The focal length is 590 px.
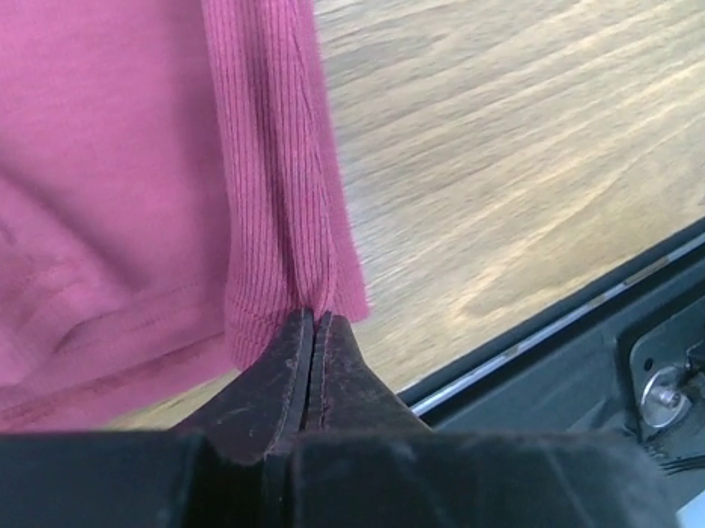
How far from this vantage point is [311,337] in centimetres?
12.4

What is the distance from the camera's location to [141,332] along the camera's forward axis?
16.2cm

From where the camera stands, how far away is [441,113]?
19.8cm

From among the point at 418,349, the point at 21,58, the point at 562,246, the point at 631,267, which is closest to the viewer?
the point at 21,58

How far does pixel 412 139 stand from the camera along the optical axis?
7.69 inches

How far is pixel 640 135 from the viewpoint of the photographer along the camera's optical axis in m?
0.24

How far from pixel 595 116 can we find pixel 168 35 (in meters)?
0.16

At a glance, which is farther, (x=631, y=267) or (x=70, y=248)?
(x=631, y=267)

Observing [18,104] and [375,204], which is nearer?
[18,104]

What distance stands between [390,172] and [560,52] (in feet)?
0.27

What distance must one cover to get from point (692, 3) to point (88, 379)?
0.863 ft

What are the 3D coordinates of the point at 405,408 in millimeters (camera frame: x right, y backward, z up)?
(8, -85, -21)

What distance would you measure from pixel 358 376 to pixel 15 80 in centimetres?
11.1

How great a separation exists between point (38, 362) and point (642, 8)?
24.2cm

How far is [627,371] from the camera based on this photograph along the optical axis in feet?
0.87

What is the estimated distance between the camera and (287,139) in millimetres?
147

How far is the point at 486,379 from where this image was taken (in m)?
0.23

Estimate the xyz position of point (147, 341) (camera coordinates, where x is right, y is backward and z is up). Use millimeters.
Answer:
(-57, -163, -22)

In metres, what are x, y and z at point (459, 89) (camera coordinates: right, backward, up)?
(0.036, -0.199, 0.059)

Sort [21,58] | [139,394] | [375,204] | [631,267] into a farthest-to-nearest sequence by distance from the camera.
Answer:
[631,267]
[375,204]
[139,394]
[21,58]

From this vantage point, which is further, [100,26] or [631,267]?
[631,267]

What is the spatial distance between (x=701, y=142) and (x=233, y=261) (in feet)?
0.71

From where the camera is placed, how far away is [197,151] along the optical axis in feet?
0.52
